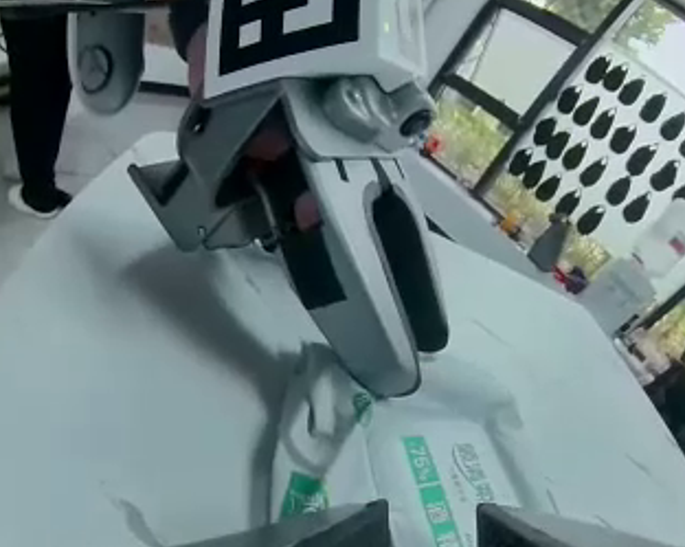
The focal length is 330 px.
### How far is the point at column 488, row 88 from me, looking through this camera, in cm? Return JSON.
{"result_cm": 254.1}

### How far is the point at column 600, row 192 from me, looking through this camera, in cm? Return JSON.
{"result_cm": 197.3}

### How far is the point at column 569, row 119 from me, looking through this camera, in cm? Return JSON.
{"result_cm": 207.6}

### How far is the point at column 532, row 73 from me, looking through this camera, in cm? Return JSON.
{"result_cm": 226.0}

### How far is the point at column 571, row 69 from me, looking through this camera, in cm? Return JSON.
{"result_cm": 199.8}

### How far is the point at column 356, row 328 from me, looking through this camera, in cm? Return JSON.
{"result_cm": 14.1}

